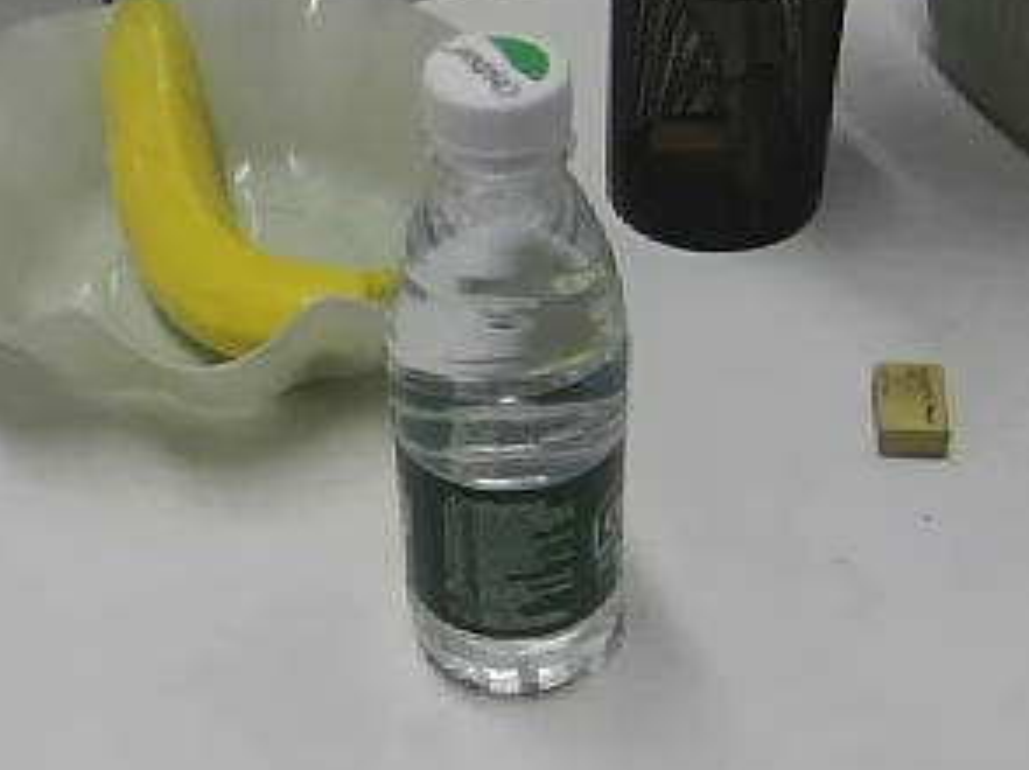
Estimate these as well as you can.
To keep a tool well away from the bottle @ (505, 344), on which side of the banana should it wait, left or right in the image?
Left.

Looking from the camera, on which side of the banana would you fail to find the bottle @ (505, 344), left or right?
Left.

